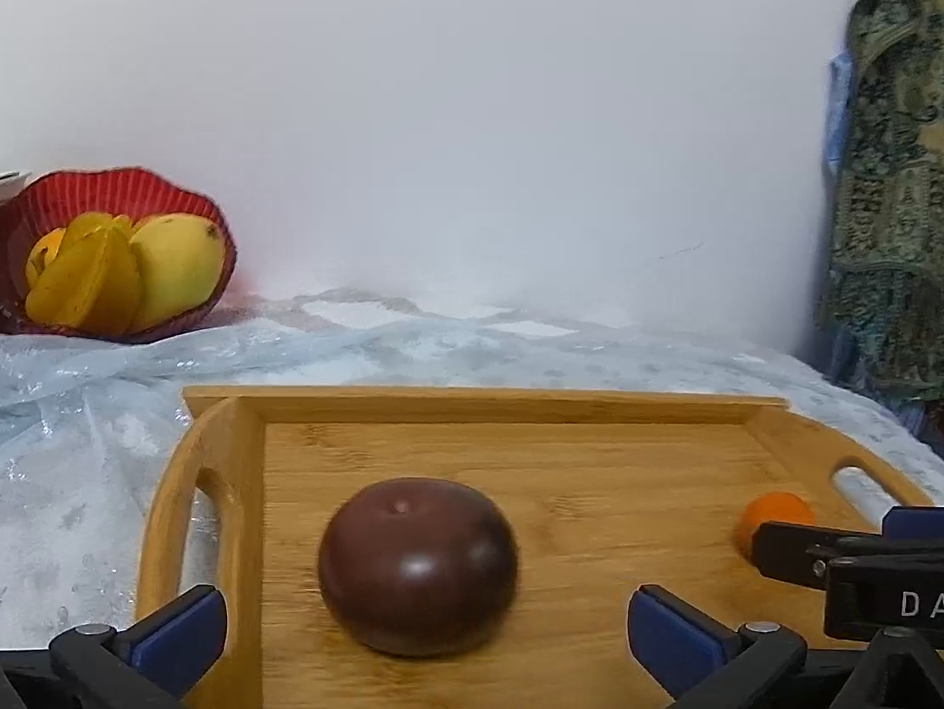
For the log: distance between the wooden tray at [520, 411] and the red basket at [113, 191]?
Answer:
42.5 cm
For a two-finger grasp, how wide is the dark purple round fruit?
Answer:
6.5 cm
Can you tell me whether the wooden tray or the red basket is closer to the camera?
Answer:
the wooden tray
